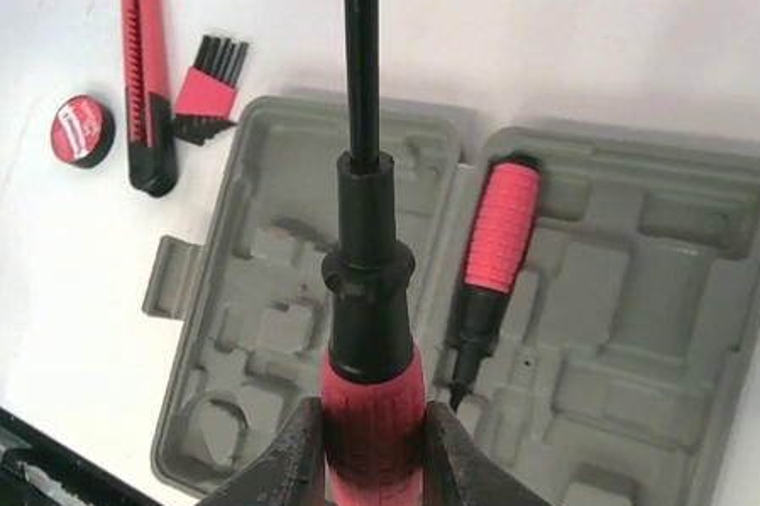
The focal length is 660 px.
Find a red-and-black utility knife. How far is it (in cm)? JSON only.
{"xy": [151, 149], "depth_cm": 36.9}
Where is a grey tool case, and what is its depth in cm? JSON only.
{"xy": [603, 400], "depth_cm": 26.9}
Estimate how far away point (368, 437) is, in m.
0.131
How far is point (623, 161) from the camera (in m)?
0.267
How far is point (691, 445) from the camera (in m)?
0.255
